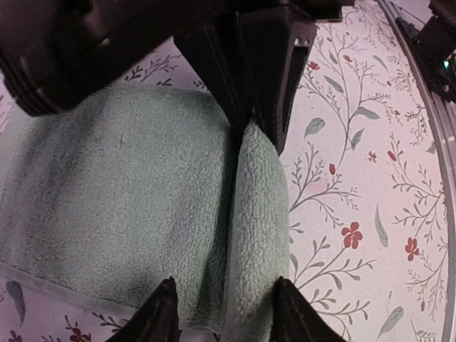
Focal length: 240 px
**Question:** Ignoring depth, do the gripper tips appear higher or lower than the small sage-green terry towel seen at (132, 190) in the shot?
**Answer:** The gripper tips are lower in the shot.

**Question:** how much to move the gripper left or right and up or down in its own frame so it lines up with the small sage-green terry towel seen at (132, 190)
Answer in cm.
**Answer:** The in-plane displacement from the gripper axis to the small sage-green terry towel seen at (132, 190) amounts to 5.0 centimetres to the left and 2.4 centimetres up.

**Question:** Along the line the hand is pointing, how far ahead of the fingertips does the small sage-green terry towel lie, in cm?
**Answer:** The forward offset of the small sage-green terry towel from the gripper's fingertips along the gripper's pointing direction is 4.1 centimetres.

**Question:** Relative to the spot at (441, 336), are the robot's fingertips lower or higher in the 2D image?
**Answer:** In the 2D image, the robot's fingertips appear higher than the spot at (441, 336).

